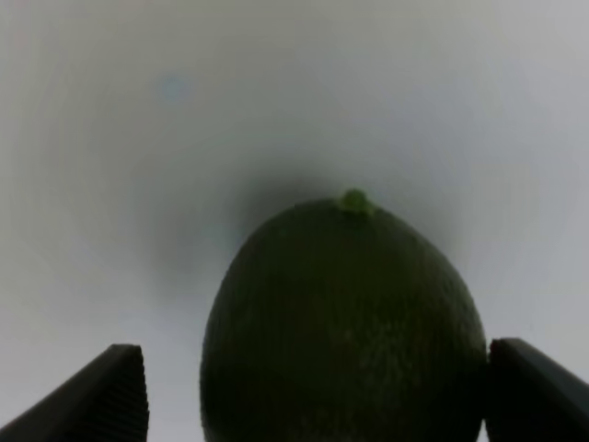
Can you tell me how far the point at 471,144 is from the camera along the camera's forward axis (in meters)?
0.135

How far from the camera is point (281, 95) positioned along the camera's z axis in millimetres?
128

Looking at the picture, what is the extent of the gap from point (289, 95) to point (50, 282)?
0.257 ft

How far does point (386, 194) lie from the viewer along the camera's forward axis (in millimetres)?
140

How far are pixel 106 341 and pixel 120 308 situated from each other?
1.2cm

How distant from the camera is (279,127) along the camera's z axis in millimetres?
131

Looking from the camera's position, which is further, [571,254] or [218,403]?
[571,254]

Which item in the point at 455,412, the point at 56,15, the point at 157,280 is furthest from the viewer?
the point at 157,280

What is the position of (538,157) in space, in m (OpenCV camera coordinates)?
(0.059, -0.017, 0.138)

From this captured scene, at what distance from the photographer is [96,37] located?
0.396ft

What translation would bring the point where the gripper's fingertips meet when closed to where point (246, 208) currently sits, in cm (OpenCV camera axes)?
(-1.7, -3.4, 1.6)

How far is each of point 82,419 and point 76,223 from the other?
0.202ft

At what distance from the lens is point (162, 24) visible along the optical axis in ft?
0.395

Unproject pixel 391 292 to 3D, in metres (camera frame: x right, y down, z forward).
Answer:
(0.016, 0.012, 0.097)

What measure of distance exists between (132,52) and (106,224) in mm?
43

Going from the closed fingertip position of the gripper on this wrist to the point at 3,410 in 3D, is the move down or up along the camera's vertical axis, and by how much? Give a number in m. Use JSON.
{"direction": "down", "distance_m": 0.024}

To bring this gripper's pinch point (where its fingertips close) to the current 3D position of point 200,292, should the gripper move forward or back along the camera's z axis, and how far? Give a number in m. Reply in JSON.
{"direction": "forward", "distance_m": 0.026}

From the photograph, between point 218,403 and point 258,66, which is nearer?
point 218,403

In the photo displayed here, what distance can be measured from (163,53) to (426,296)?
7.6 centimetres

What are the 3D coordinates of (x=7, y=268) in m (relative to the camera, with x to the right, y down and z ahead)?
(-0.074, 0.011, 0.143)

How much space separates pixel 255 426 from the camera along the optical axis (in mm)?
97

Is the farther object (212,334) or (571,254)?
(571,254)

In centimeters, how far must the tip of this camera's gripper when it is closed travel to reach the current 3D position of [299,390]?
3.1

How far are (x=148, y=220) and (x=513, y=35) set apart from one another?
0.096 m

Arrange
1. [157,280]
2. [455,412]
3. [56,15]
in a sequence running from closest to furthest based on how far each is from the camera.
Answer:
[455,412], [56,15], [157,280]

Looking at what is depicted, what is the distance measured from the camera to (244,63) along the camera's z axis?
12.5 centimetres

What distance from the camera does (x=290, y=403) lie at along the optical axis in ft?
0.307
